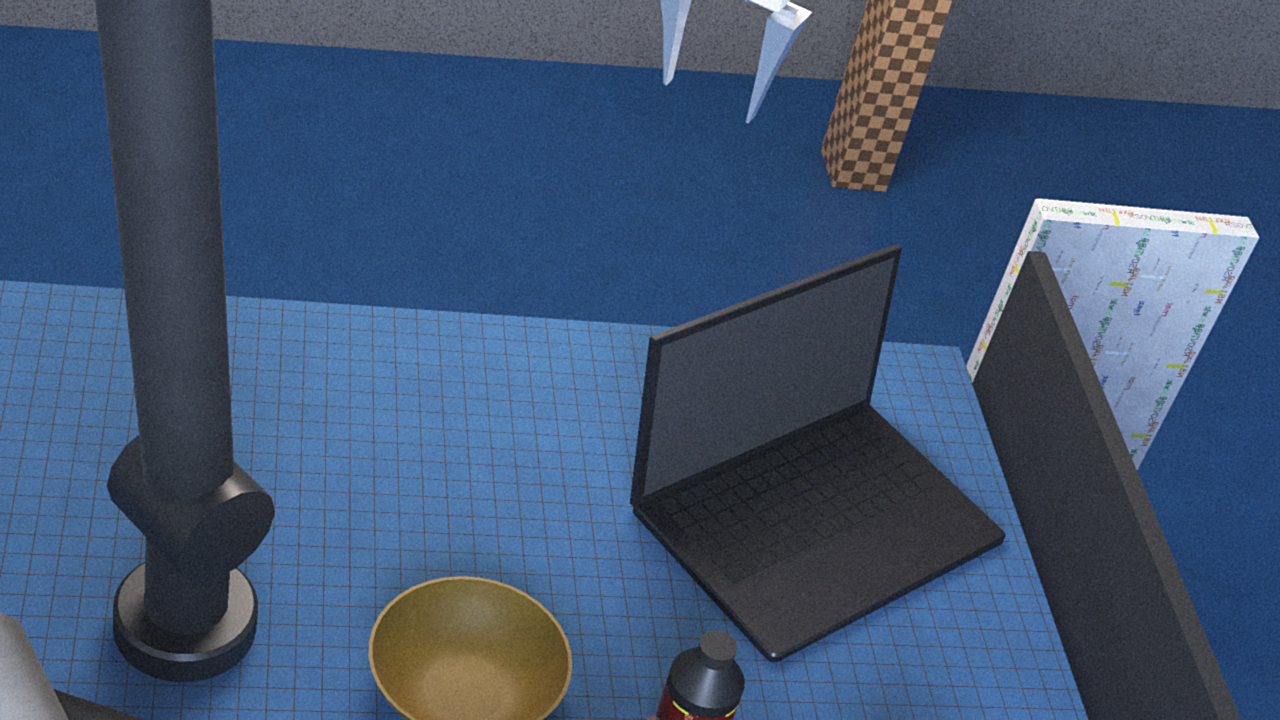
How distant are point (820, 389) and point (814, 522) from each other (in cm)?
14.4

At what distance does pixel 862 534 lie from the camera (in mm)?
1773

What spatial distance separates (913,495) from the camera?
71.82 inches

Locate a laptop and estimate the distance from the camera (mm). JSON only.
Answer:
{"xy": [794, 462], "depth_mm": 1827}

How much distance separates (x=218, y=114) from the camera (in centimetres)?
352.0

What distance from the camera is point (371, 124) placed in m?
3.59

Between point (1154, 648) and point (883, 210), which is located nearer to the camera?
point (1154, 648)

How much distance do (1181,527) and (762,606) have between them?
1706mm

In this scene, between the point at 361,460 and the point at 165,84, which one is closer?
the point at 165,84

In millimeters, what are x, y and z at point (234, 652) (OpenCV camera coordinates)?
(-329, 237, 1522)

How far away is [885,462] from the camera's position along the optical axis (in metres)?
1.85

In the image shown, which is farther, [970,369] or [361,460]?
[970,369]

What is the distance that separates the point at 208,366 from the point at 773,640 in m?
0.59

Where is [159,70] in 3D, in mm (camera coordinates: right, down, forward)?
(-286, -172, 1119)

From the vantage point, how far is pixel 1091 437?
1.79 metres

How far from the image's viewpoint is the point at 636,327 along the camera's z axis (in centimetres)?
195.0

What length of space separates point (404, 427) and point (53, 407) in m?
0.32

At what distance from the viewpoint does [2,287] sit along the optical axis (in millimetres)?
1815
